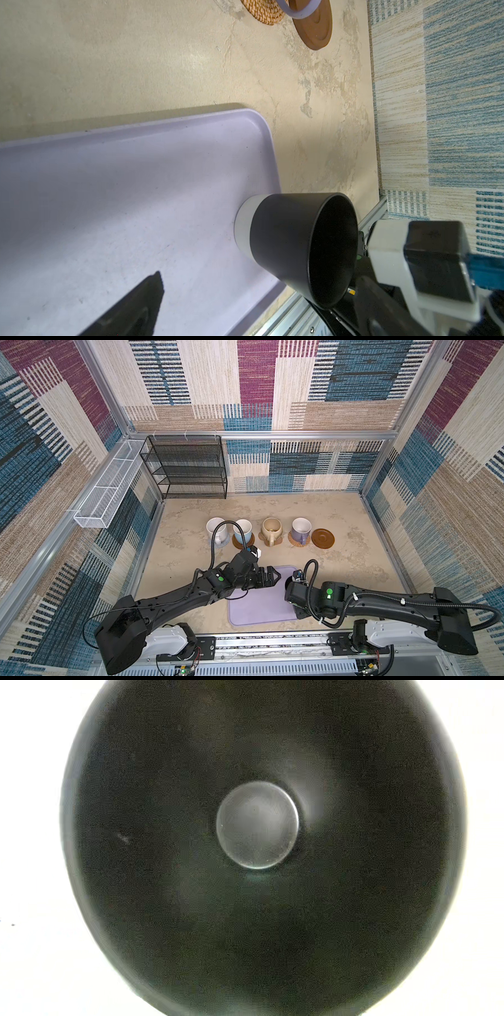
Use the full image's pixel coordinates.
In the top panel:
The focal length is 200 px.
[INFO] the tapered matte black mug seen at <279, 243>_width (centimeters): 10.5
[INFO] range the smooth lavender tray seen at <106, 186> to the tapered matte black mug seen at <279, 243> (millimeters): 138
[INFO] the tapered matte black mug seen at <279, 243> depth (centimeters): 16.8
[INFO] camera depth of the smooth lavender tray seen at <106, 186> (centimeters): 14.6
